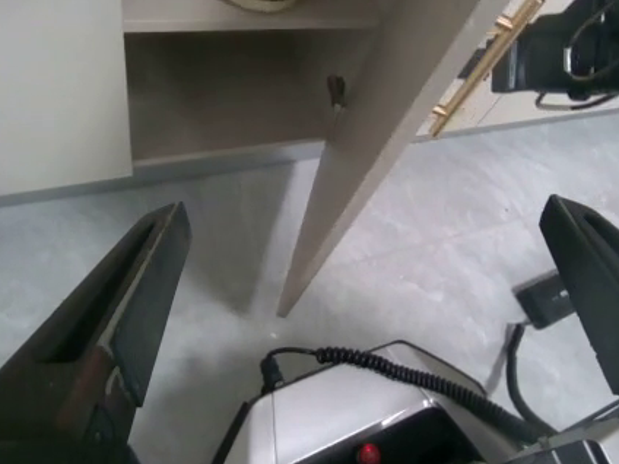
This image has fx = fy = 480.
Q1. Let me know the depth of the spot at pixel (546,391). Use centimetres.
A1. Roughly 97.2 cm.

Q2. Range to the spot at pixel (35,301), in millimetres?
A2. Estimated at 794 mm.

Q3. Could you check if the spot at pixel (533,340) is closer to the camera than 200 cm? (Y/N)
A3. Y.

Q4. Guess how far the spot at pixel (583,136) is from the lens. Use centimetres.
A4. Looks like 142.9 cm.

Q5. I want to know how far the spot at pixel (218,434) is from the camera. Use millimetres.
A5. 773 mm from the camera.

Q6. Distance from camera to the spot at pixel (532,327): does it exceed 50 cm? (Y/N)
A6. Y.

